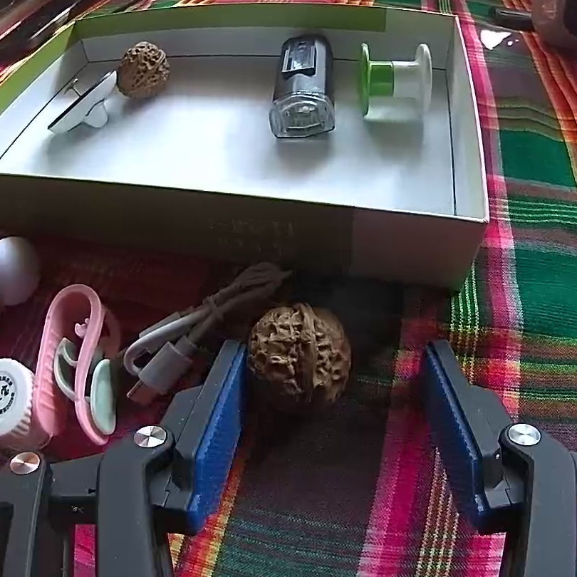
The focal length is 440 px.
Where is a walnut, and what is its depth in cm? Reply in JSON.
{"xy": [297, 347], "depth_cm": 10.8}
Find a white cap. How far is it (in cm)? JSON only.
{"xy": [4, 385], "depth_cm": 10.0}
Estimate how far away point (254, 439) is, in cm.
11.3
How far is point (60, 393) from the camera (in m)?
0.109
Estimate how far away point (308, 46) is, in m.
0.200
